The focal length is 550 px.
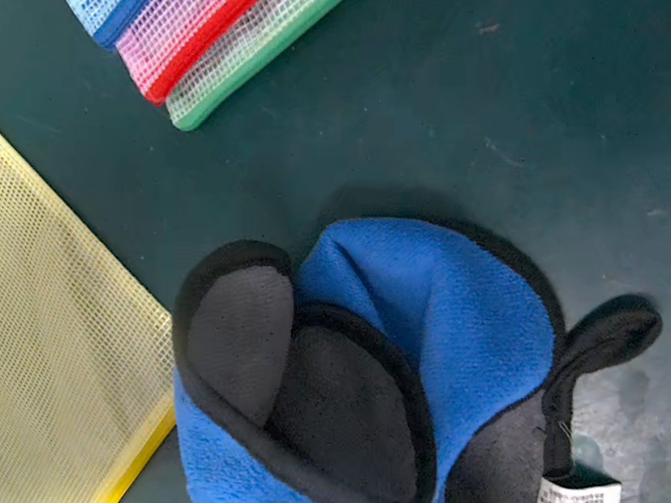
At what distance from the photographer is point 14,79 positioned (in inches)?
11.60

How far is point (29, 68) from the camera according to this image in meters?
0.290

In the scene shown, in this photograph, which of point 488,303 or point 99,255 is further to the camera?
point 99,255

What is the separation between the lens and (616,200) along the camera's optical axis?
0.211 m

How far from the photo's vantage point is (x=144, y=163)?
0.275 metres

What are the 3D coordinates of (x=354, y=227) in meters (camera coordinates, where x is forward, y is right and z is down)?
(0.227, 0.007, -0.008)

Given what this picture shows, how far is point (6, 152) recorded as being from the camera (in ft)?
0.995

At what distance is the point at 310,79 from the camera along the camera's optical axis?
24.2 cm

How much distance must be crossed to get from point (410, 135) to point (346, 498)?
0.441 ft

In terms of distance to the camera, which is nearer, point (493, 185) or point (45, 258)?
point (493, 185)

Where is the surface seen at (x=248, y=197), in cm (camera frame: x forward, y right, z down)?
(25.8, -4.2, -2.3)

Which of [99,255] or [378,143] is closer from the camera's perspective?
[378,143]

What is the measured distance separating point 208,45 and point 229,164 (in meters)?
0.048

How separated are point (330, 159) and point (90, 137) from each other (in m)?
0.134

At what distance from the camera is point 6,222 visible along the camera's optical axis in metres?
0.312

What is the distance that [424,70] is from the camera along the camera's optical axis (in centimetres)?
22.7

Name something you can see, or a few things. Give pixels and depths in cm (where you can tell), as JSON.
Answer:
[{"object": "yellow mesh document bag", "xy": [2, 350]}, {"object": "blue cloth", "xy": [431, 301], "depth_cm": 21.2}]

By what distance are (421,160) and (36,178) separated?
8.44 inches
